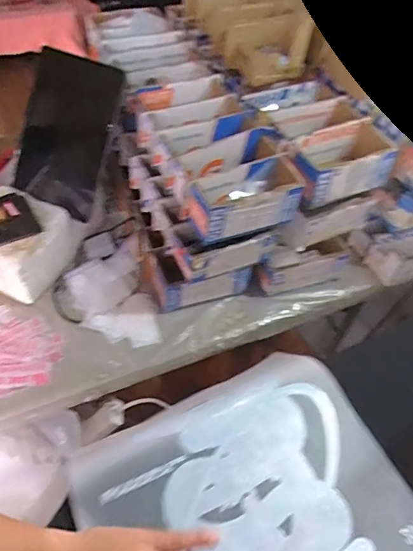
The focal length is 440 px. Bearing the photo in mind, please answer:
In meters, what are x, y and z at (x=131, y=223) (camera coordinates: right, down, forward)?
(-0.141, -0.097, 0.828)

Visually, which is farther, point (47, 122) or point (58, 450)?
point (47, 122)

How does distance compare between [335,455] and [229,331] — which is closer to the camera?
[335,455]

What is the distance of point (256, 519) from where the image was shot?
44.6 centimetres

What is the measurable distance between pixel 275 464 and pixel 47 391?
355 mm

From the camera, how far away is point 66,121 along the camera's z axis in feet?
2.728

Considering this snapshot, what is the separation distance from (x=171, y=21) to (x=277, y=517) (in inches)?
38.56

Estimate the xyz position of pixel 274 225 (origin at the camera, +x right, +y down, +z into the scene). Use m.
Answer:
(0.104, -0.076, 0.675)

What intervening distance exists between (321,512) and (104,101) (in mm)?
772

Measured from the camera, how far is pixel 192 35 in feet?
3.021

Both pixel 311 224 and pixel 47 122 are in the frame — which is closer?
pixel 311 224

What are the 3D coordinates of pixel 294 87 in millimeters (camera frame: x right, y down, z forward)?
(161, -344, 810)

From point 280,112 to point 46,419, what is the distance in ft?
2.040

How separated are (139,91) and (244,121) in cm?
19.1

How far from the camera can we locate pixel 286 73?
79.0cm

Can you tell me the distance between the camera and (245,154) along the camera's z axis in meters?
0.704

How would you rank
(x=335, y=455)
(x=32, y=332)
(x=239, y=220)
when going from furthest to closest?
1. (x=32, y=332)
2. (x=239, y=220)
3. (x=335, y=455)

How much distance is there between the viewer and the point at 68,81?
0.774 m

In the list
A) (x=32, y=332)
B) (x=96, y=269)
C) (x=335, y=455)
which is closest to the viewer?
(x=335, y=455)

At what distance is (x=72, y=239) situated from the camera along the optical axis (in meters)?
0.786

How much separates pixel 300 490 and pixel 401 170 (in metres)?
0.555

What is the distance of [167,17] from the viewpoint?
3.200 ft

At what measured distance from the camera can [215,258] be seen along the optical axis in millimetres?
666
